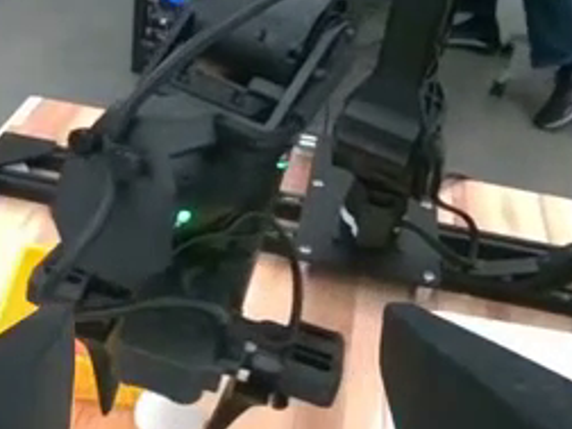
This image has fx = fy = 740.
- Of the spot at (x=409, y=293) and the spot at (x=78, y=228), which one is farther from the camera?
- The spot at (x=409, y=293)
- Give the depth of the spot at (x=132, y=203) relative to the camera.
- 30.0 cm
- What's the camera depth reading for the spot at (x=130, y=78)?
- 276.2 cm
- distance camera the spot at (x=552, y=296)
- 67.2 cm
